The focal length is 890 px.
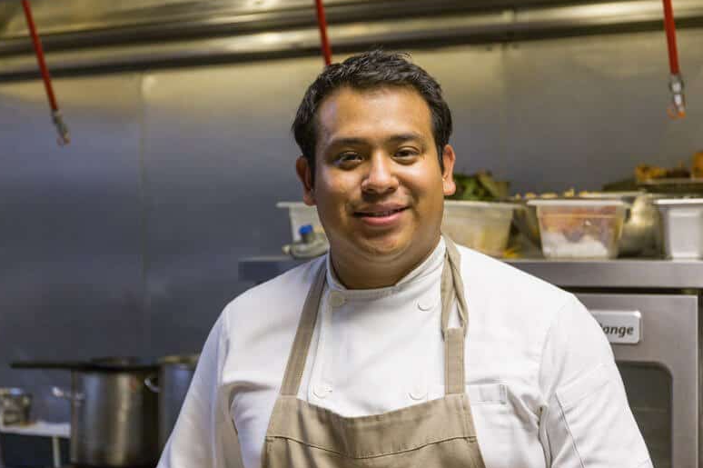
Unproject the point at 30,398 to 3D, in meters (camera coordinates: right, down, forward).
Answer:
(-1.24, 0.63, 3.45)

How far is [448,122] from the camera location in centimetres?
165

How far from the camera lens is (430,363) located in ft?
5.18

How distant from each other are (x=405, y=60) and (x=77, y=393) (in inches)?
71.3

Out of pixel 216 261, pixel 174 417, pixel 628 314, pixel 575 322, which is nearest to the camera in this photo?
pixel 575 322

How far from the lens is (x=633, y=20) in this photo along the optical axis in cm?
277

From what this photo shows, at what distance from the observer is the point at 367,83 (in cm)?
156

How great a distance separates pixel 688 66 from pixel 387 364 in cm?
169

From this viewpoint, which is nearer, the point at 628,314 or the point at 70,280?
the point at 628,314

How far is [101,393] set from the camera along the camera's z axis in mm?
2840

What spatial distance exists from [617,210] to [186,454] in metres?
1.17

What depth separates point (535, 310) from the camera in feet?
5.14

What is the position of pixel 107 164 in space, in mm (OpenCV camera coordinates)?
(-959, -271, 3519)

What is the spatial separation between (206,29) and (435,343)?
2.02m

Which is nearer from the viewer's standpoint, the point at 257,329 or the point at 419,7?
the point at 257,329

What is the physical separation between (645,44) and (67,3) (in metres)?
2.16

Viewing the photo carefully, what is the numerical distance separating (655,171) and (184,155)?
5.72 feet

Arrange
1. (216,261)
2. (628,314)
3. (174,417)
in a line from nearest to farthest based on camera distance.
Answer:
(628,314) < (174,417) < (216,261)

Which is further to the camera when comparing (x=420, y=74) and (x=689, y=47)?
(x=689, y=47)

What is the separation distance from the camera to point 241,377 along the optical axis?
66.1 inches

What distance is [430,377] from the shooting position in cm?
156

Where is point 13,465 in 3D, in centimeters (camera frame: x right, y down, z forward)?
(-128, 87, 338)

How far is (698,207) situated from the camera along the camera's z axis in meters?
2.07
